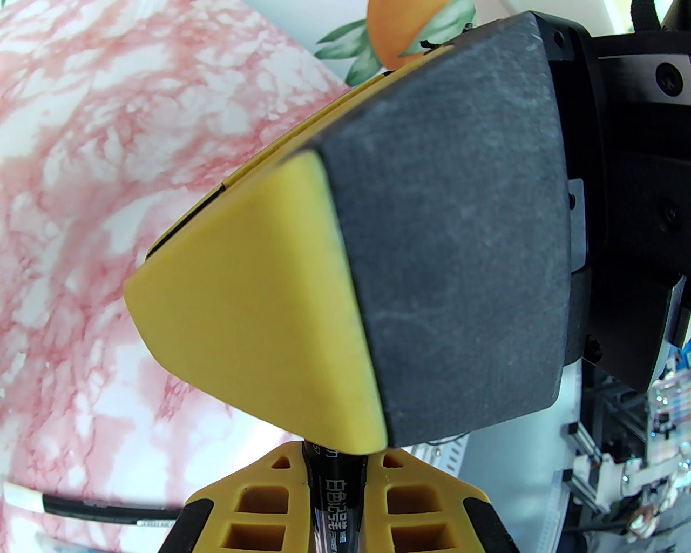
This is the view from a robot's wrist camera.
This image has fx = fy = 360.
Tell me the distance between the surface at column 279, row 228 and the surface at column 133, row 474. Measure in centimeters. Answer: Estimated: 24.5 cm.
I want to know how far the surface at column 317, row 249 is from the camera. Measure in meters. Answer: 0.031 m.
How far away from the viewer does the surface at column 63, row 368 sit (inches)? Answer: 7.2 in or so.
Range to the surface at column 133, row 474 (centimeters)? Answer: Its depth is about 18.7 cm.
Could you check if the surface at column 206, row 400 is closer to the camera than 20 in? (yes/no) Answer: Yes
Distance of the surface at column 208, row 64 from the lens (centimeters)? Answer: I'd estimate 35.0 cm.
